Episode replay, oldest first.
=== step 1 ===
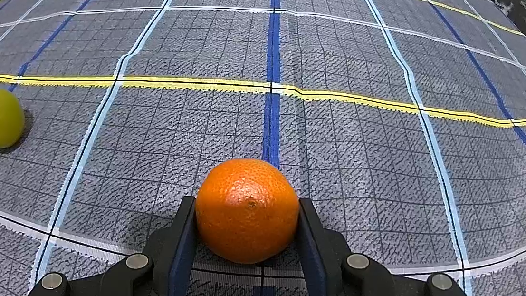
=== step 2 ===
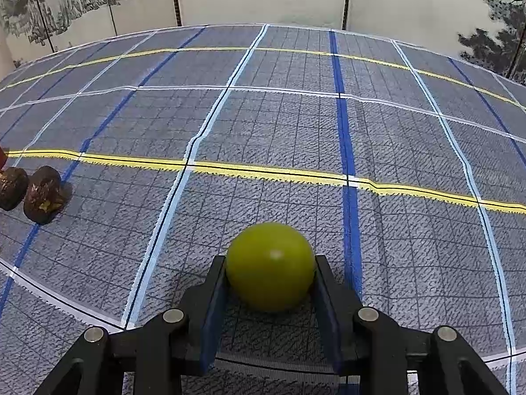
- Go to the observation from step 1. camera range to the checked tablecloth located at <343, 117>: 16.3 centimeters
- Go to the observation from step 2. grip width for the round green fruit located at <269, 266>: 3.5 centimeters
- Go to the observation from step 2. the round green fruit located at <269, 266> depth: 9.4 centimeters
